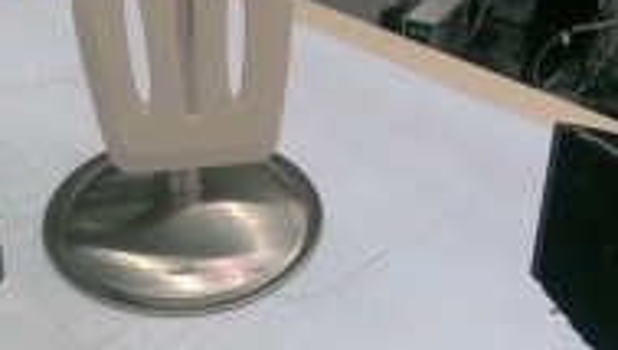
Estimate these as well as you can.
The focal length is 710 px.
(1) the depth at the blade at [184, 44]?
A: 47.3 cm B: 25.1 cm
Solution: B
(2) Can you estimate how far the point at [344, 233] is from the blade at [184, 44]?
A: 8.8 cm B: 2.6 cm C: 16.1 cm D: 4.8 cm
Solution: C
(3) Which object has the greater depth, the point at [305, 325] or the point at [344, 233]?
A: the point at [305, 325] B: the point at [344, 233]
Solution: B
(4) How much more distant from the viewpoint is the point at [341, 4] than the point at [279, 243]?
A: 802.7 cm B: 503.5 cm C: 315.8 cm D: 198.1 cm
Solution: D
(5) which one is more distant the point at [237, 122] or the point at [377, 204]
A: the point at [237, 122] B: the point at [377, 204]
Solution: B
(6) Give me the range from the camera to the point at [286, 315].
A: 67.7 cm B: 32.9 cm
Solution: B
(7) Now find how far the point at [305, 325] is from the point at [341, 4].
A: 740.4 cm B: 395.5 cm C: 1386.0 cm D: 211.3 cm
Solution: D
(8) I'd like to know the distance between the point at [279, 243] and the point at [377, 204].
A: 1.8 cm B: 4.2 cm C: 2.7 cm D: 6.6 cm
Solution: D
